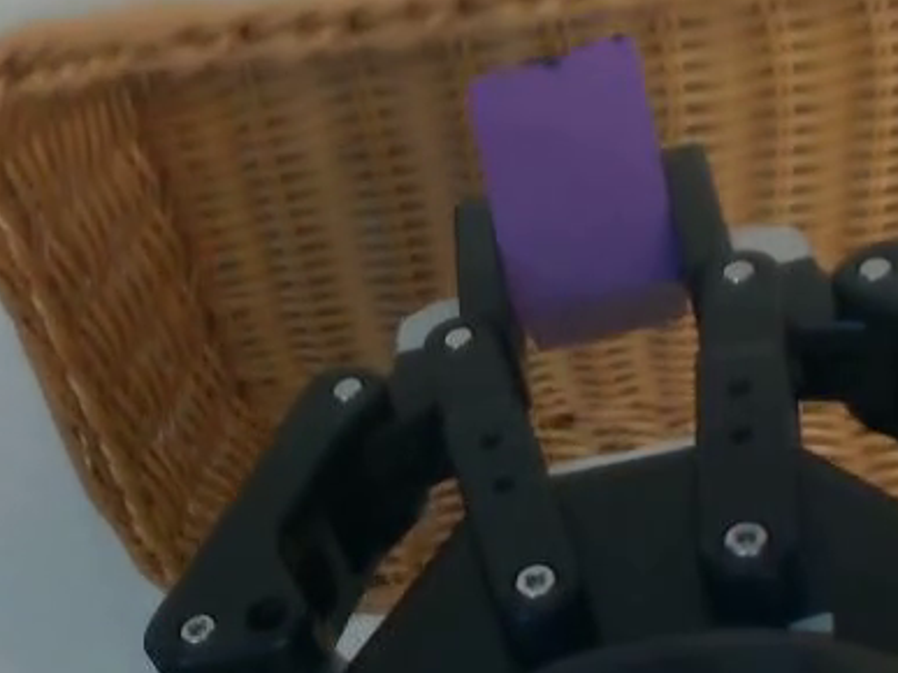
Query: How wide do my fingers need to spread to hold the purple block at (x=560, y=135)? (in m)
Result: 0.025 meters
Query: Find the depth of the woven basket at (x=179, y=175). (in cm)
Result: 38.3 centimeters
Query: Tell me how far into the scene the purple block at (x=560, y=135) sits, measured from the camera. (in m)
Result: 0.204 meters
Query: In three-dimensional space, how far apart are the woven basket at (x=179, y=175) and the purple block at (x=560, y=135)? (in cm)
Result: 19.9 centimeters
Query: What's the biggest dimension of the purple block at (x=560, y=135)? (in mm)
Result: 40 millimeters
